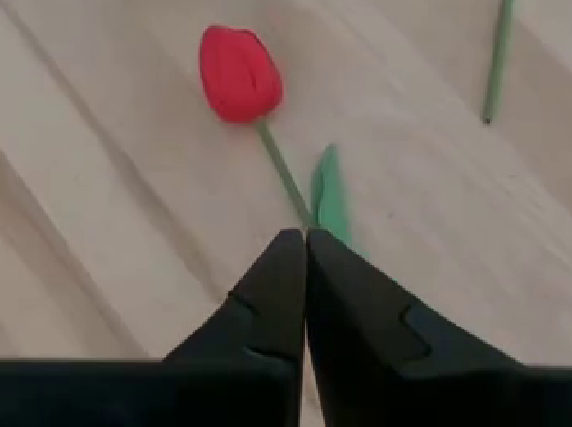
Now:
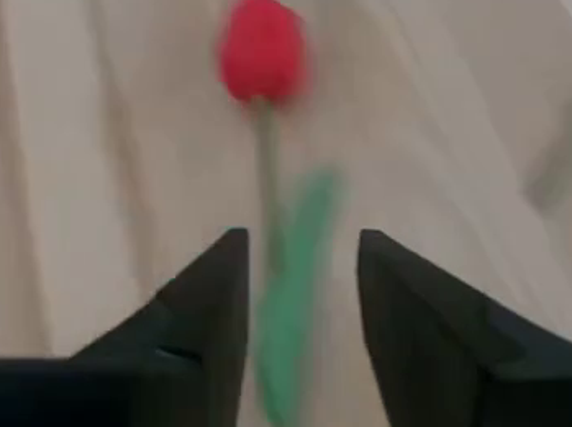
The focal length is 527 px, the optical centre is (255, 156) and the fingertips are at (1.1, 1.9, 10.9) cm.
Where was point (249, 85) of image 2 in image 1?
[246, 112]
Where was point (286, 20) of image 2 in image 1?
[253, 47]
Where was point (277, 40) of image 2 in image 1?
[253, 67]
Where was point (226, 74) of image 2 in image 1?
[219, 108]
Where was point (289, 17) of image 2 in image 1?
[253, 42]
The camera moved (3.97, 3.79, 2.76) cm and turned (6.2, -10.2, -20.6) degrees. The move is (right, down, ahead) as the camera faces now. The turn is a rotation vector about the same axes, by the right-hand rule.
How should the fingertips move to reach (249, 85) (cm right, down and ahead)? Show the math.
Same point in image 1: (246, 112)
Lens distortion: small
Corrected for the turn = (246, 112) rotated by (-6.2, 10.2, 20.6) degrees = (345, 184)
Disparity in y = 184 - 85 = 99 px
Pixels from centre = 184 - 156 = 28 px
Depth = (focal length * move down - pixels from centre * move ahead) / disparity = (527 * 3.79 - 28 * 2.76) / 99 = (1997.33 - 77.28) / 99 = 1920.05 / 99 = 19.4 cm
Right of the camera = (x - centre x) * depth / focal length = (249 - 255) * 19.4 / 527 = -0.2 cm
Down from the camera = (y - centre y) * depth / focal length = (85 - 156) * 19.4 / 527 = -2.6 cm
Offset = (right, down, depth) - fingertips = (-0.2, -2.6, 19.4) - (1.1, 1.9, 10.9) = (-1.3, -4.5, 8.5) cm
Would the fingertips close on that exact spot? no
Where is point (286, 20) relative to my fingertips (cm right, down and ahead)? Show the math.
Same point in image 1: (253, 47)
Lens distortion: small
Corrected for the turn = (253, 47) rotated by (-6.2, 10.2, 20.6) degrees = (374, 126)
Disparity in y = 126 - 20 = 106 px
Pixels from centre = 126 - 156 = -30 px
Depth = (focal length * move down - pixels from centre * move ahead) / disparity = (527 * 3.79 - (-30) * 2.76) / 106 = (1997.33 - (-82.8)) / 106 = 2080.13 / 106 = 19.6 cm
Right of the camera = (x - centre x) * depth / focal length = (286 - 255) * 19.6 / 527 = 1.2 cm
Down from the camera = (y - centre y) * depth / focal length = (20 - 156) * 19.6 / 527 = -5.1 cm
Offset = (right, down, depth) - fingertips = (1.2, -5.1, 19.6) - (1.1, 1.9, 10.9) = (0.1, -7.0, 8.7) cm
Would the fingertips close on that exact spot? no
